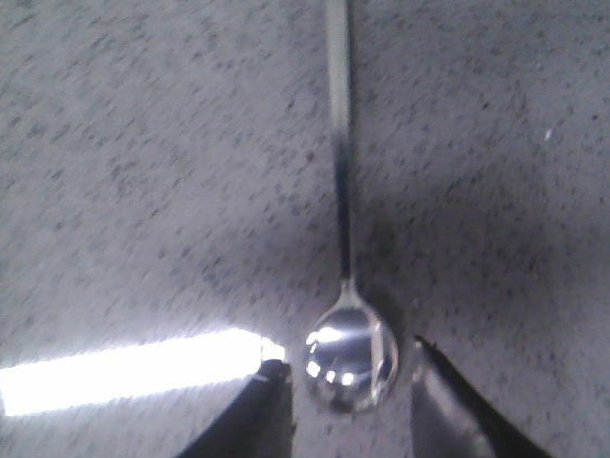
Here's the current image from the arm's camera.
remaining end effector advance to the spoon at (351, 343)?
1: 8.9 cm
2: 16.8 cm
Answer: 1
